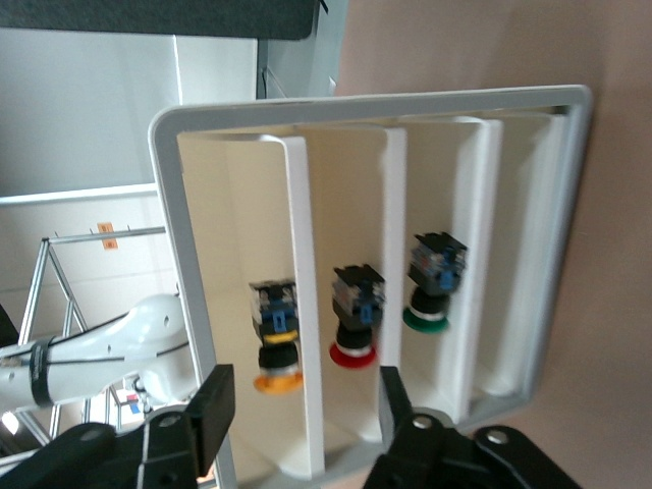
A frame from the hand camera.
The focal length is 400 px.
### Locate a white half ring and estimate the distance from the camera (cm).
This photo doesn't show any white half ring.

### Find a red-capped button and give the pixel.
350,350

